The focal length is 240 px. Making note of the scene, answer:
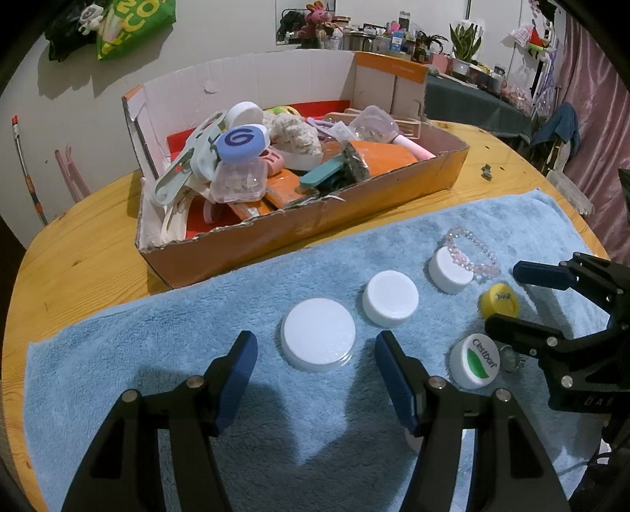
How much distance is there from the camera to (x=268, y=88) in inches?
9.01

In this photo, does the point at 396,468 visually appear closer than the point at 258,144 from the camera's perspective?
Yes

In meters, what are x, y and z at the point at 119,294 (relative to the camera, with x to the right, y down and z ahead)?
(-0.151, 0.016, 0.140)

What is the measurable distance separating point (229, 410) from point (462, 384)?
0.380 feet

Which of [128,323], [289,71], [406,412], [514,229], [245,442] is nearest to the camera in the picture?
[406,412]

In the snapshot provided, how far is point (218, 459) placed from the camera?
8.6cm

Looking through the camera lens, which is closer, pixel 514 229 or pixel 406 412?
pixel 406 412

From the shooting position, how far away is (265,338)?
0.124m

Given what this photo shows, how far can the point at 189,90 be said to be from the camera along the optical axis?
0.604ft

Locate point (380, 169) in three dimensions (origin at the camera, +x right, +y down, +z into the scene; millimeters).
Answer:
(41, -65, 138)

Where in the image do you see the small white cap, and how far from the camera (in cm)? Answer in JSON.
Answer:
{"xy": [410, 441], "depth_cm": 9.1}

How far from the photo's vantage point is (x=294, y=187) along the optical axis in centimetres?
14.3

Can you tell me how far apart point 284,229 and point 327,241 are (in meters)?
0.042

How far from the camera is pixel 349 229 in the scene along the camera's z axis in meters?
0.176

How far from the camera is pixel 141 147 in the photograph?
0.136 meters

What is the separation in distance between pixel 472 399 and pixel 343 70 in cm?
37.0

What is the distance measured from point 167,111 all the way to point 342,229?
9.36 inches

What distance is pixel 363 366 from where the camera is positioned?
11.7 cm
